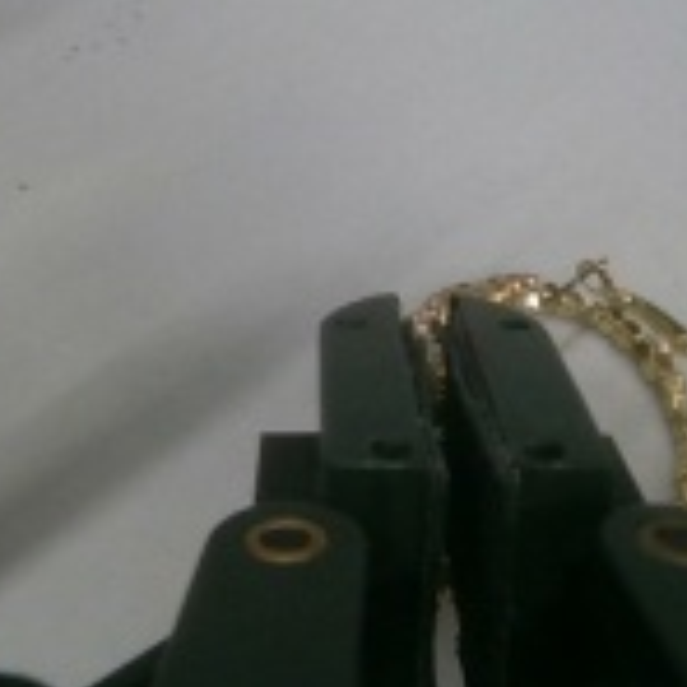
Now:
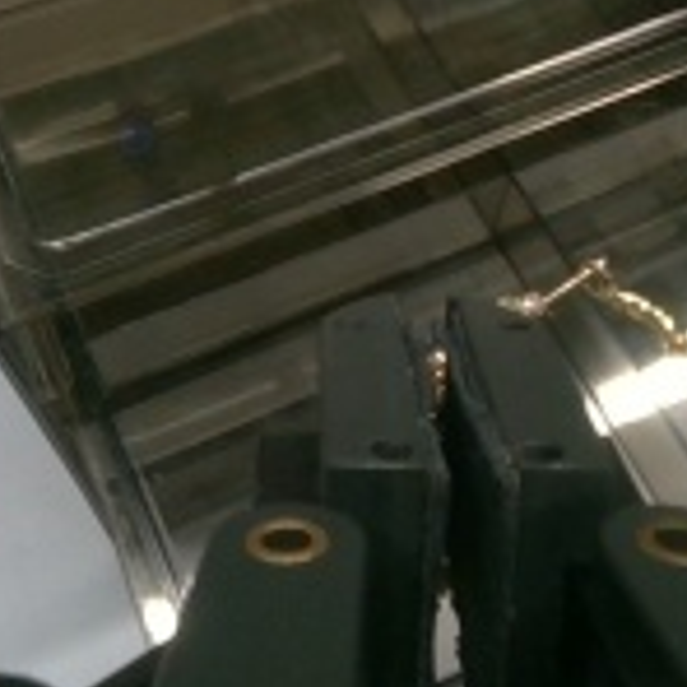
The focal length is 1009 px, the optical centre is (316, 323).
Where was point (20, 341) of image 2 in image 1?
out of view
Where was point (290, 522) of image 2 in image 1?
on the gripper
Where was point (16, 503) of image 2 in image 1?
out of view
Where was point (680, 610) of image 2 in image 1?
on the gripper
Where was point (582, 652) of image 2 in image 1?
on the gripper
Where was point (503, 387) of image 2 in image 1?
on the gripper
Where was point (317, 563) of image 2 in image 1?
on the gripper
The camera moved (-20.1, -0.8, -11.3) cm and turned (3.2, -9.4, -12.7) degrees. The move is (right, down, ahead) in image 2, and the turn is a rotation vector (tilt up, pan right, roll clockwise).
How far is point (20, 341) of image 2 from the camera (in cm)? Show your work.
Match in image 1: out of view, so can't triangulate
Depth by eye ≈ 13.4 cm
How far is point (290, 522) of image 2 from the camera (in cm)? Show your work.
Match in image 1: it moves with the camera, so can't triangulate
Depth by eye ≈ 7.5 cm
